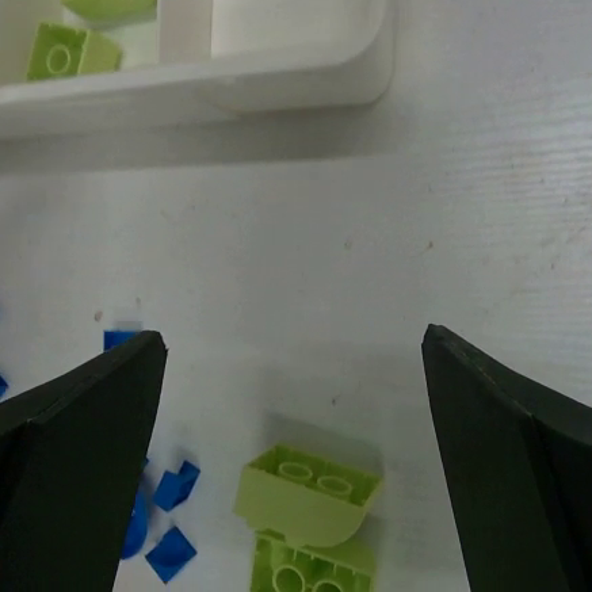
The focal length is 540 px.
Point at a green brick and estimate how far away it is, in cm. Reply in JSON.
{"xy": [67, 50], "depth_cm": 23.4}
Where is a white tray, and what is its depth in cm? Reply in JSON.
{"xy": [262, 26], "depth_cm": 22.8}
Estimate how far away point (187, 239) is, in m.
0.242
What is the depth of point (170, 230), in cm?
24.6
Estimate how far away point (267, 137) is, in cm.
23.0
